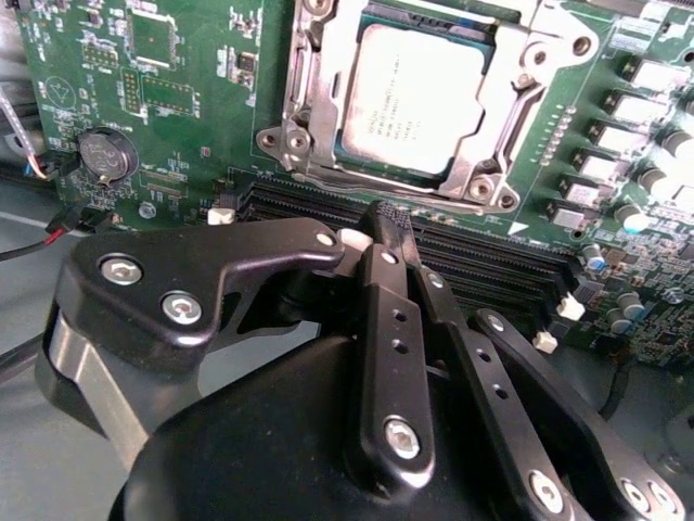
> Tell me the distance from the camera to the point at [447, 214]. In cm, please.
17.1
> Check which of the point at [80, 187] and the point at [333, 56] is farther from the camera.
point at [80, 187]
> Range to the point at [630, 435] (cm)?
17.0
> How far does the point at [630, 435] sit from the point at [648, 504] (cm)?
11.2
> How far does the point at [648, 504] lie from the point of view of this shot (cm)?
7.8
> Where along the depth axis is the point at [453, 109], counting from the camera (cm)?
14.1
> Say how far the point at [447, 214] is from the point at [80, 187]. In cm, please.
16.2
